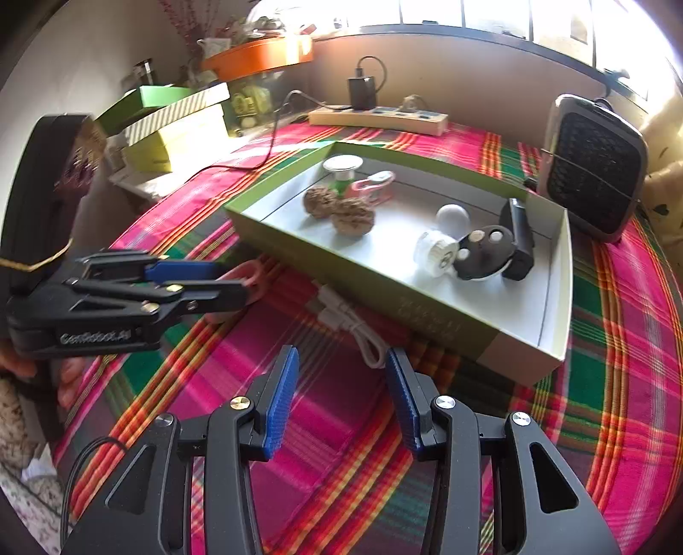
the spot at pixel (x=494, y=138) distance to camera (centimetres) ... 35.1
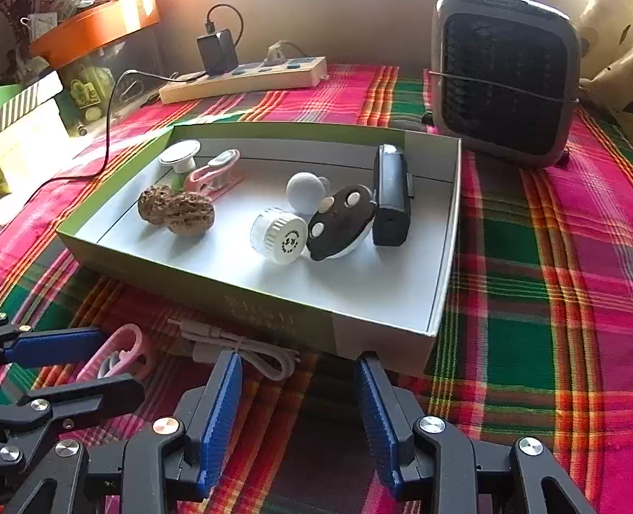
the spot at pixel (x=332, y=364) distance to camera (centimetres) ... 14.4
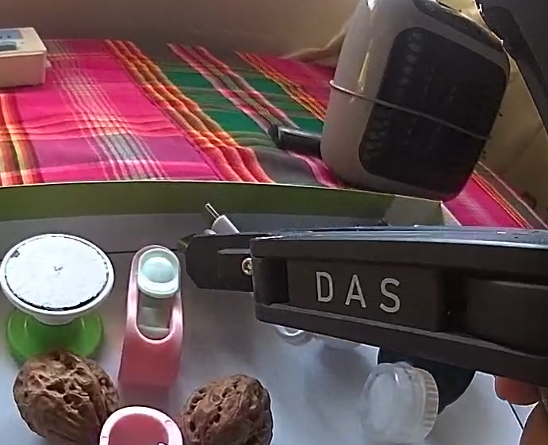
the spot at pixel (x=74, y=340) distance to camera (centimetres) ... 14.0
